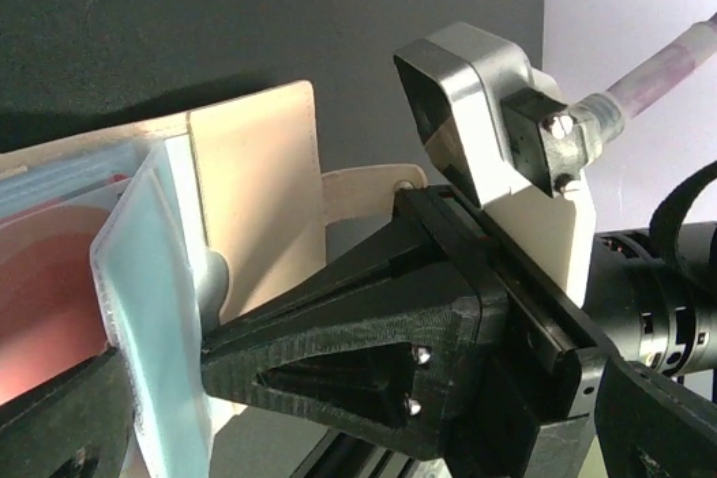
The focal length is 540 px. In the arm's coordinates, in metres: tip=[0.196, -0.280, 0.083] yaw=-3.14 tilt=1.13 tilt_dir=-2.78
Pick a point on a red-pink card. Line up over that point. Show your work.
Red-pink card: pixel (6, 308)
Spot straight below the gripper: (170, 339)
Gap right in the picture ≈ -0.023 m
Gap up in the picture ≈ 0.010 m
Picture right, in the arm's axes = (cos(yaw), sin(yaw)) = (cos(-3.14), sin(-3.14)) = (-1.000, -0.002)
Picture up, in the arm's axes = (-sin(yaw), cos(yaw)) = (0.002, -1.000)
Move = gap right * picture right + gap up * picture up = -0.023 * (-1.000, -0.002) + 0.010 * (0.002, -1.000) = (0.023, -0.010) m
Goal = tip + move = (0.196, -0.280) + (0.023, -0.010) = (0.219, -0.290) m
Length of the move = sqrt(0.023^2 + (-0.010)^2) = 0.025 m
Already lined up (within 0.02 m)? 0.025 >= 0.02, so no
